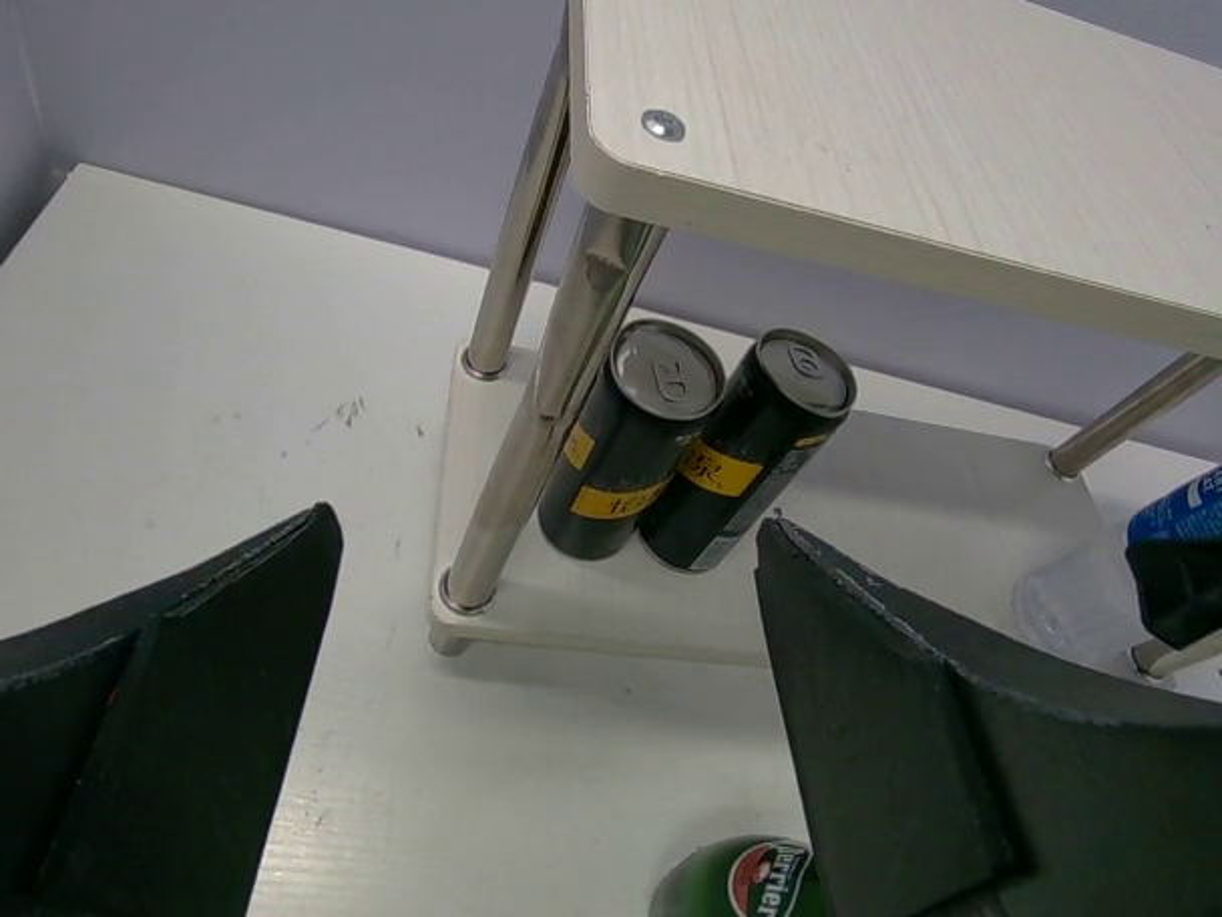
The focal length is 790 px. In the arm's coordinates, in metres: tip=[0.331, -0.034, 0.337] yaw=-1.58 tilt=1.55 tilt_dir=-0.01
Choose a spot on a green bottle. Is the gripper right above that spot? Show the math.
Green bottle: pixel (746, 875)
Going straight down, the gripper lands at: (376, 855)
Error right in the image: about 0.151 m
Error up in the image: about -0.015 m
Image right, in the arm's axes = (cos(yaw), sin(yaw)) = (cos(-1.58), sin(-1.58)) = (-0.009, -1.000)
Image up, in the arm's axes = (-sin(yaw), cos(yaw)) = (1.000, -0.009)
Move = error right * image right + error up * image up = 0.151 * (-0.009, -1.000) + (-0.015) * (1.000, -0.009) = (-0.016, -0.151) m
New position = tip + move = (0.331, -0.034) + (-0.016, -0.151) = (0.315, -0.185) m
Distance to move = sqrt((-0.016)^2 + (-0.151)^2) = 0.152 m
Lined up (within 0.02 m)? 0.152 >= 0.02, so no
